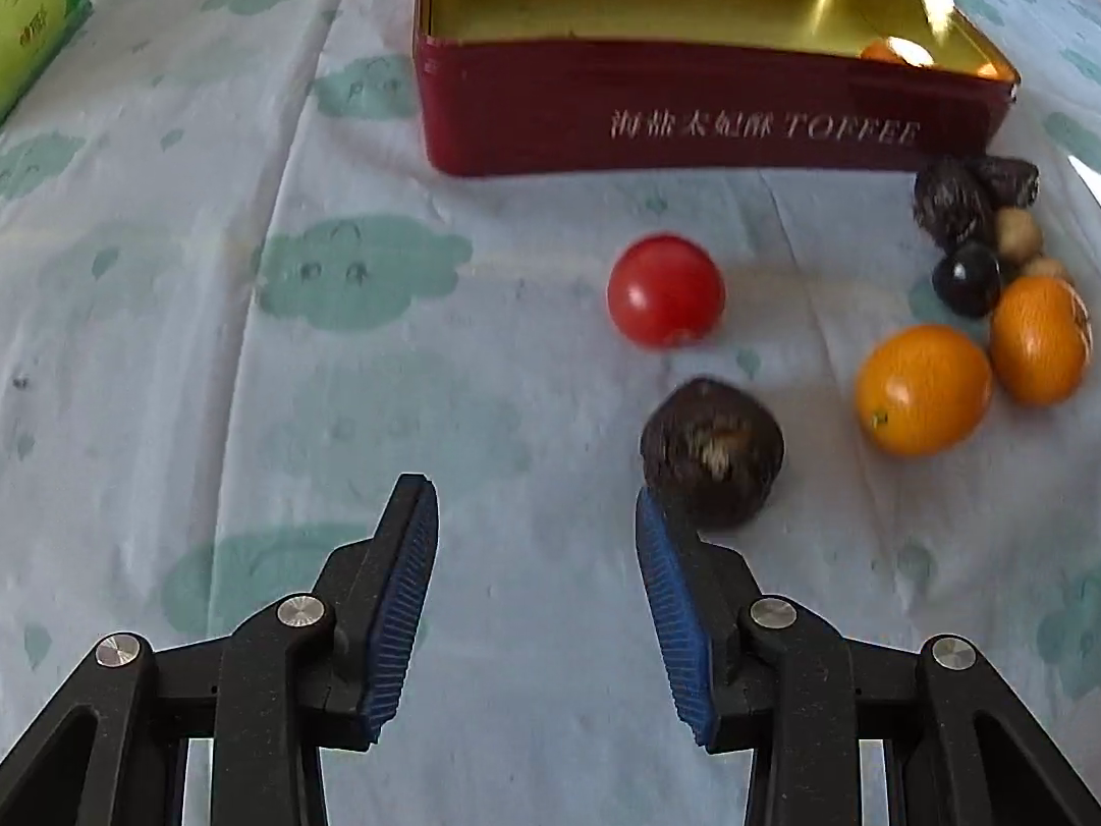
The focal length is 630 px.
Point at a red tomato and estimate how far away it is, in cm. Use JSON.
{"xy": [668, 294], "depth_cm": 15.1}
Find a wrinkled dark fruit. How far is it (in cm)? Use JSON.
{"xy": [713, 450], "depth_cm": 13.1}
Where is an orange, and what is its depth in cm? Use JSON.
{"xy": [923, 386], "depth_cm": 13.3}
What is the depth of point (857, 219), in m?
0.199
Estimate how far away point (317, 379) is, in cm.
16.2
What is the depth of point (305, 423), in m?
0.155
